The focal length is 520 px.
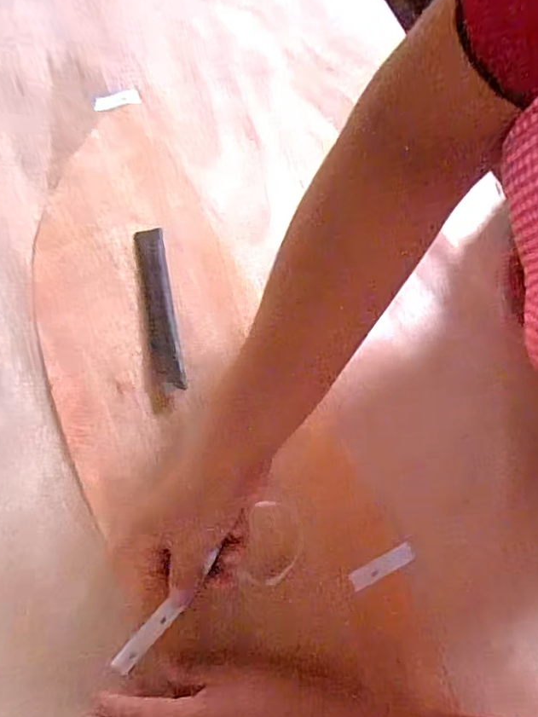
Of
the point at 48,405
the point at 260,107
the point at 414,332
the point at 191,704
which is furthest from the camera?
the point at 260,107

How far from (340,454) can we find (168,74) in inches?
15.34

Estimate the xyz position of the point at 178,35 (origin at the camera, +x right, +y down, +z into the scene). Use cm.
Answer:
(-8.6, -30.6, 54.2)

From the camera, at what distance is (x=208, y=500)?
36.8 cm

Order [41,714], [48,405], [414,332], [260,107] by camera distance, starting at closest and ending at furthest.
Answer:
1. [41,714]
2. [48,405]
3. [414,332]
4. [260,107]

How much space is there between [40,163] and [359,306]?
0.332 m

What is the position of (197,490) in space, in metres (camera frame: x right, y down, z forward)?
(-0.052, 0.097, 0.372)

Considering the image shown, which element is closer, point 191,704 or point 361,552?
point 191,704

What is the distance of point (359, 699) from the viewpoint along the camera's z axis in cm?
30.2

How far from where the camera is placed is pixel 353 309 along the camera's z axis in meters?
0.331

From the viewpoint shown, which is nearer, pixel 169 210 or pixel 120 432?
pixel 120 432

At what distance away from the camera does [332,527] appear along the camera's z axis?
0.378 metres

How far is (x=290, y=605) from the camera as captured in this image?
1.120 feet

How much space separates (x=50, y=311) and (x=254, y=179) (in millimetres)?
210

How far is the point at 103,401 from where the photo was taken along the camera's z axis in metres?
0.406

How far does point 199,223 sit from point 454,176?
0.781ft

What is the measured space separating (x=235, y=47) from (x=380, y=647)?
1.791ft

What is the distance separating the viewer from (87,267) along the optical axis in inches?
17.86

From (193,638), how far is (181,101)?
46.1 cm

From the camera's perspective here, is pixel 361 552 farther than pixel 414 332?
No

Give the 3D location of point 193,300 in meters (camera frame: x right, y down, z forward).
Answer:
(-0.061, -0.045, 0.434)

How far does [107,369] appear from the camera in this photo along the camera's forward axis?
415 millimetres

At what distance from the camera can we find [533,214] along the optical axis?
0.824ft
